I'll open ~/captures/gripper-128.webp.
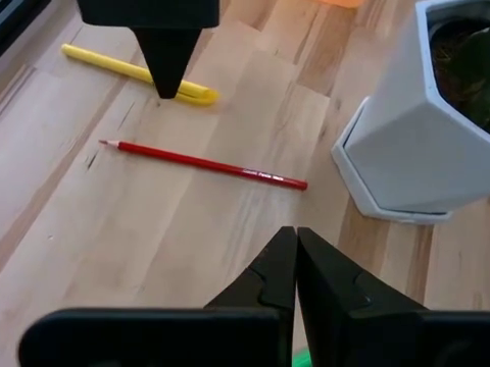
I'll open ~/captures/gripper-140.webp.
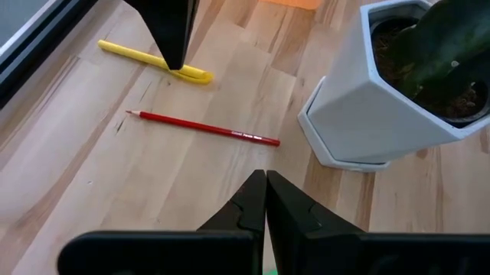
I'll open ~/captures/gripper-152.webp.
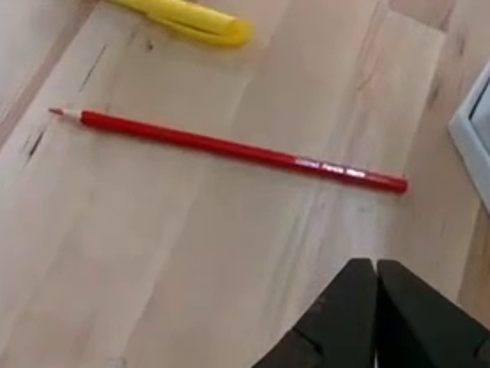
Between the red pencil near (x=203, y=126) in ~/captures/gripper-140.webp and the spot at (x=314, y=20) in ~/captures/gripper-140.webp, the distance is 25.6 cm.
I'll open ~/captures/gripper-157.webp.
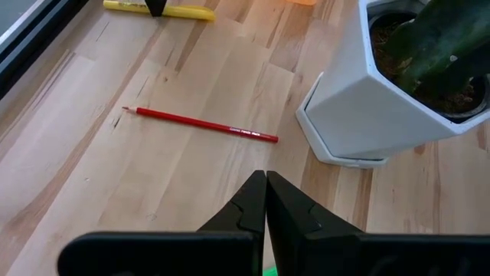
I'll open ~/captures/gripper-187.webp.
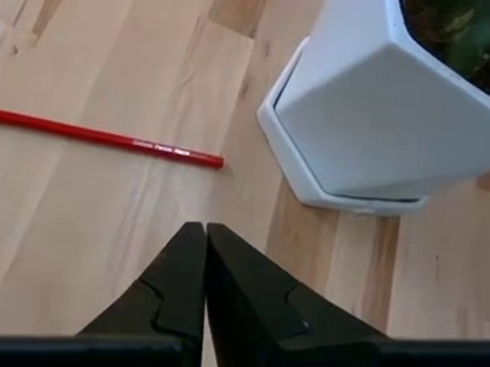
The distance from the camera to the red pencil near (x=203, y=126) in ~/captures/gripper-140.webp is 27.8 cm.
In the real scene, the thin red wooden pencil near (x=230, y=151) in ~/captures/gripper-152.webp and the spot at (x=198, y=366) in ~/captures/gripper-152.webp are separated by 10.0 cm, point to point.
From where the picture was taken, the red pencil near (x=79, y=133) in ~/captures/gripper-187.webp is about 26.2 cm away.
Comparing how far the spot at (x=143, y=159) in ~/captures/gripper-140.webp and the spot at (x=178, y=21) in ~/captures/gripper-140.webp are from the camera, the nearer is the spot at (x=178, y=21) in ~/captures/gripper-140.webp.
